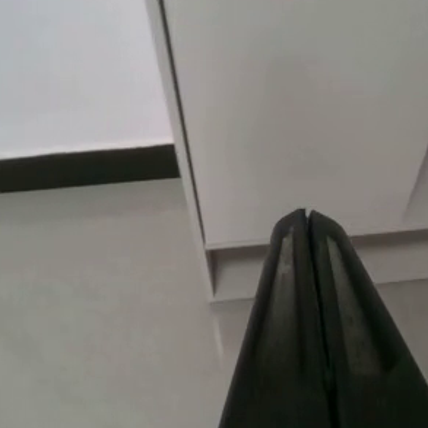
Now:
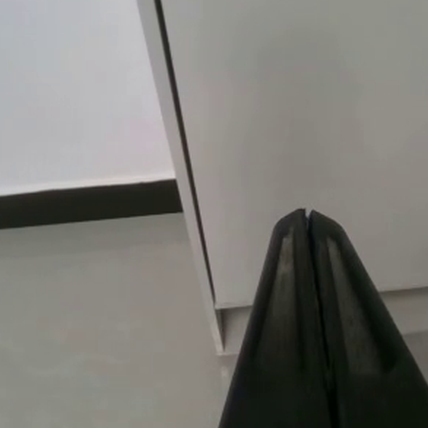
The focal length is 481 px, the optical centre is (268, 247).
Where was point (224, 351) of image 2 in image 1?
[215, 297]
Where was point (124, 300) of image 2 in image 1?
[123, 256]
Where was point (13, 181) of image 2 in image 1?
[20, 145]
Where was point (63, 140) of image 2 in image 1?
[67, 106]
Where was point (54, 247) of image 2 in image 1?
[58, 209]
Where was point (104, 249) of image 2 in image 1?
[104, 210]
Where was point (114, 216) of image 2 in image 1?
[114, 181]
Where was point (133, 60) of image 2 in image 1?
[132, 28]
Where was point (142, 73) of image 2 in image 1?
[141, 41]
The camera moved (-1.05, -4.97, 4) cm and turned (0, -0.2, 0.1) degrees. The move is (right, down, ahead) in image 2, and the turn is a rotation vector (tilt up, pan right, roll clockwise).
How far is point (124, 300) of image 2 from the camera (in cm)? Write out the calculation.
Same point in image 1: (123, 256)
Lens distortion: small
Without the rotation = (123, 256) rotated by (0, 0.2, -0.1) degrees = (125, 256)
Disparity in y = 256 - 300 = -44 px
Pixels from centre = 256 - 247 = 9 px
Depth = (focal length × move down - pixels from centre × move ahead) / disparity = (481 × (-4.97) - 9 × 4) / (-44) = (-2390.57 - 36) / (-44) = -2426.57 / (-44) = 55.1 cm
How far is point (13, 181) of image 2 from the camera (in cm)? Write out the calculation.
Same point in image 1: (20, 145)
Lens distortion: small
Without the rotation = (20, 145) rotated by (0, 0.2, -0.1) degrees = (22, 146)
Disparity in y = 146 - 181 = -35 px
Pixels from centre = 146 - 247 = -101 px
Depth = (focal length × move down - pixels from centre × move ahead) / disparity = (481 × (-4.97) - (-101) × 4) / (-35) = (-2390.57 - (-404)) / (-35) = -1986.57 / (-35) = 56.8 cm
